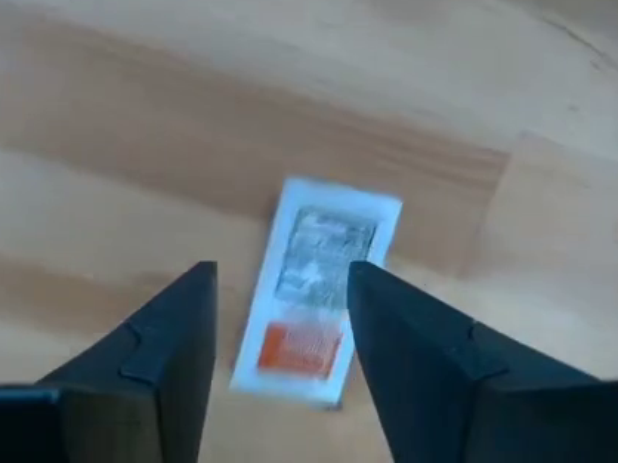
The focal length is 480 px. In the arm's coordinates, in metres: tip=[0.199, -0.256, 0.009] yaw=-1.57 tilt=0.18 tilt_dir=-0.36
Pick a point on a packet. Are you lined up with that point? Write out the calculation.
Packet: pixel (312, 290)
Where the gripper would land: (277, 246)
Offset right in the image ~ 0.010 m
Offset up in the image ~ -0.013 m
Image right, in the arm's axes = (cos(yaw), sin(yaw)) = (cos(-1.57), sin(-1.57)) = (0.001, -1.000)
Image up, in the arm's axes = (-sin(yaw), cos(yaw)) = (1.000, 0.001)
Move = offset right * image right + offset up * image up = 0.010 * (0.001, -1.000) + (-0.013) * (1.000, 0.001) = (-0.013, -0.010) m
New position = tip + move = (0.199, -0.256) + (-0.013, -0.010) = (0.186, -0.266) m
Distance to move = sqrt((-0.013)**2 + (-0.010)**2) = 0.016 m
Lined up (within 0.02 m)? 0.016 < 0.02, so yes
